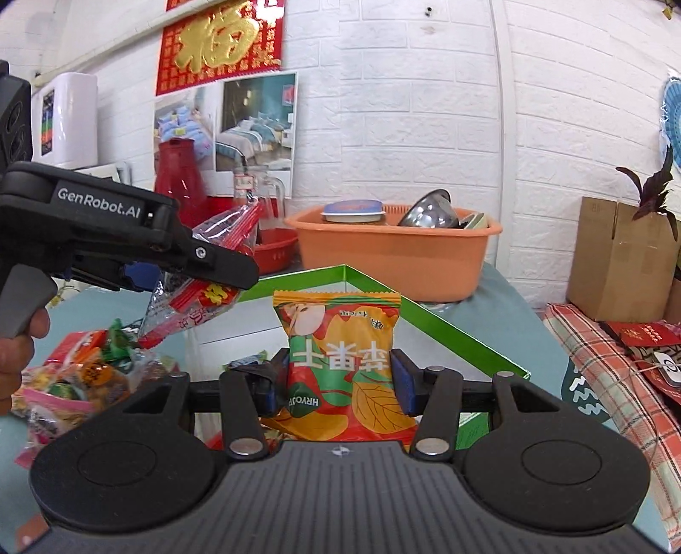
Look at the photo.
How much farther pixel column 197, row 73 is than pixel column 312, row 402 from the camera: 48.2 cm.
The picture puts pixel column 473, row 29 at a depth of 48.4 cm.
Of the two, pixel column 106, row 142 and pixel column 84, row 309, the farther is pixel column 106, row 142.
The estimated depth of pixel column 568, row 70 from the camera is 46.3 cm.
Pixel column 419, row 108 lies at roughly 57.3 cm from the camera.
